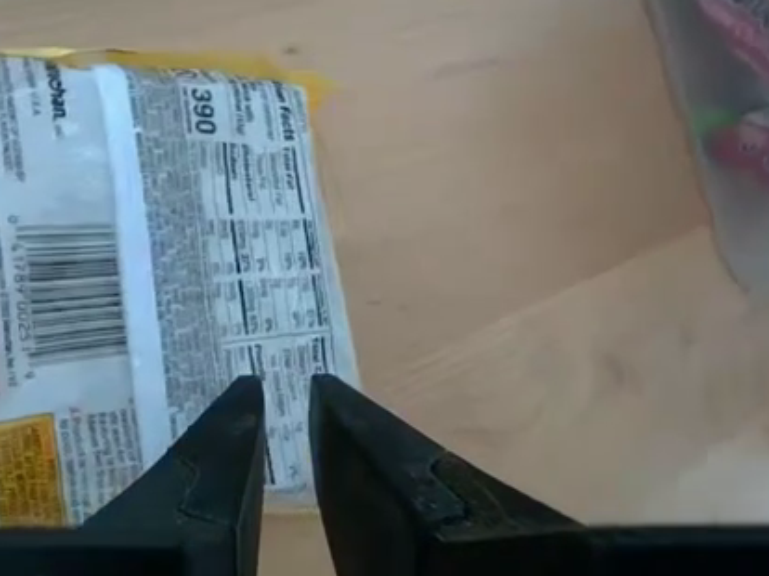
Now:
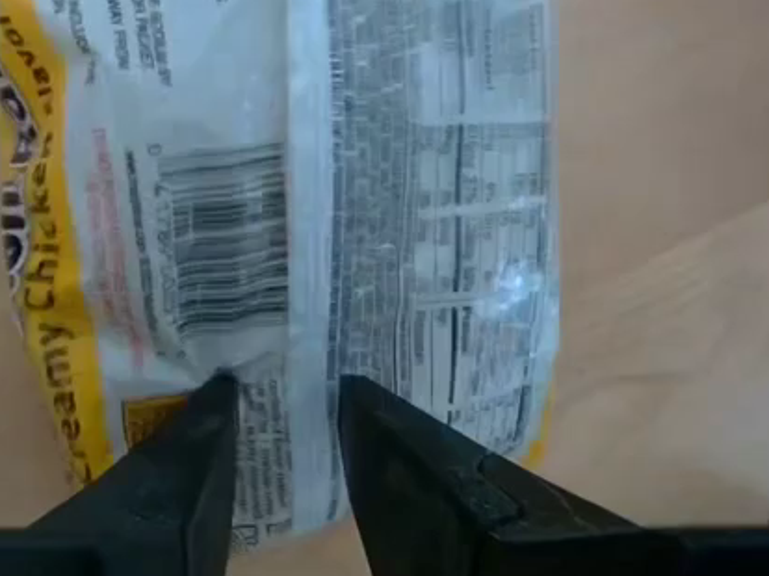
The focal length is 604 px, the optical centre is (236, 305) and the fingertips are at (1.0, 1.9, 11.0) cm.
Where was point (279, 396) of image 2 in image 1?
[130, 423]
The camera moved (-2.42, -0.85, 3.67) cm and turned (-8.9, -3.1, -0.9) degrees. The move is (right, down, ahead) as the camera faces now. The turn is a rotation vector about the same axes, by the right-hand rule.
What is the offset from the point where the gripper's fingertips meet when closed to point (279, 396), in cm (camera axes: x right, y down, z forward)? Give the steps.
Match in image 1: (130, 423)
Lens distortion: small
Corrected for the turn = (130, 423) rotated by (8.9, 3.1, 0.9) degrees = (164, 326)
Parallax in x = 164 - 279 = -115 px
Pixels from centre = 164 - 236 = -72 px
Depth = (focal length · move right - pixels from centre · move ahead) / parallax = (604 · (-2.42) - (-72) · 3.67) / (-115) = (-1461.68 - (-264.24)) / (-115) = -1197.44 / (-115) = 10.4 cm
Right of the camera = (x - centre x) · depth / focal length = (279 - 236) · 10.4 / 604 = 0.7 cm
Down from the camera = (y - centre y) · depth / focal length = (396 - 305) · 10.4 / 604 = 1.6 cm
From the fingertips = (right, down, depth) - fingertips = (0.7, 1.6, 10.4) - (1.0, 1.9, 11.0) = (-0.3, -0.3, -0.6) cm
Would the fingertips close on that exact spot? yes
